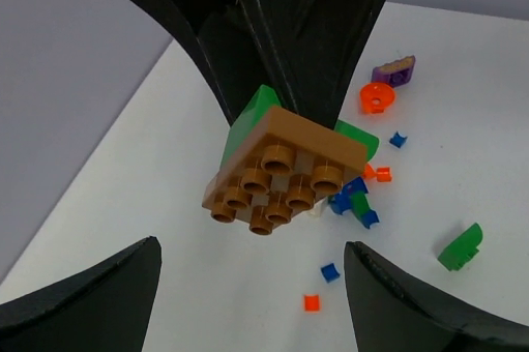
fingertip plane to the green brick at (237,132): 3 cm
